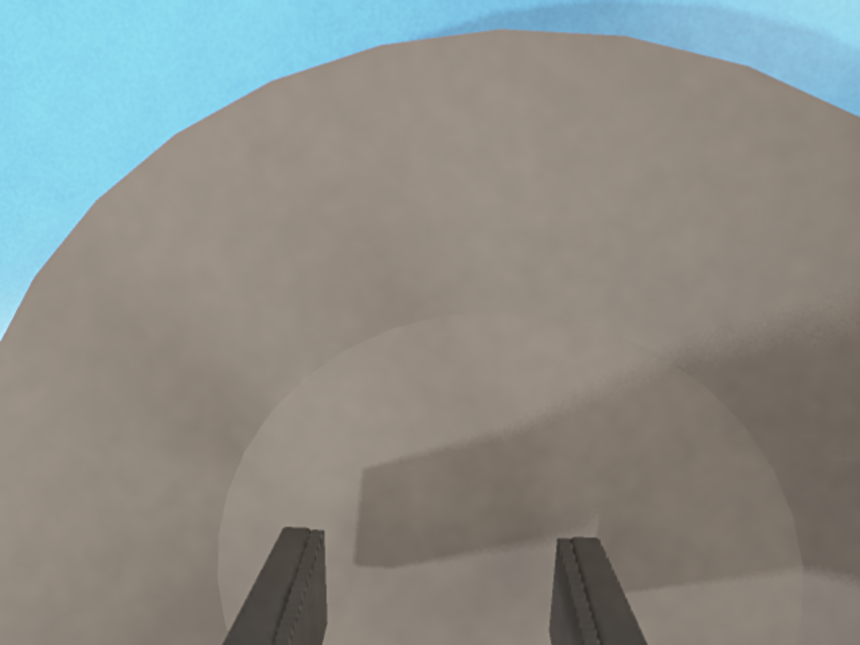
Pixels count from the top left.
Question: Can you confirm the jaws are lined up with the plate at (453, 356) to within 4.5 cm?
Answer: Yes

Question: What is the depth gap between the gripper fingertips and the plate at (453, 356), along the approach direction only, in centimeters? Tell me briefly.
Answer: Looking down the gripper's axis, the fingertips are behind the plate at (453, 356) by 1.3 cm.

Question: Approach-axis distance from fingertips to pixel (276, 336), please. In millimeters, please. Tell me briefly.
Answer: The gripper's remaining advance to be level with pixel (276, 336) is 11 mm.

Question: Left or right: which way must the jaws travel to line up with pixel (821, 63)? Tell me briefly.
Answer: Aligning the TCP with pixel (821, 63) requires a shift to the right.

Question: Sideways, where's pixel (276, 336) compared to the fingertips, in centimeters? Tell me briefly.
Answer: Seen from the wrist camera, pixel (276, 336) is offset from the fingertips by 2.5 cm left.

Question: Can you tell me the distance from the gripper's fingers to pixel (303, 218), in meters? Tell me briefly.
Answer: Right now, pixel (303, 218) is 0.056 m from the gripper tips.

